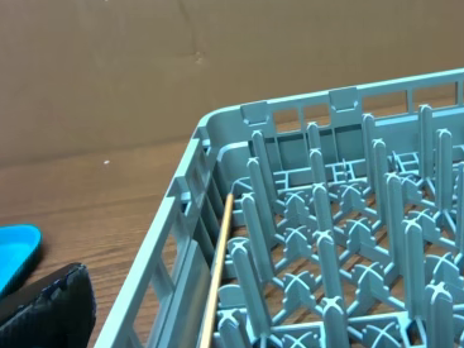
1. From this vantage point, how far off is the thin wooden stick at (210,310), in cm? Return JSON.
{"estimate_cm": 29.6}
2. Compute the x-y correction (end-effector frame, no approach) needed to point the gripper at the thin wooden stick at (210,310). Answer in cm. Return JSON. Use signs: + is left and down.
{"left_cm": 5.7, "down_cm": 16.7}
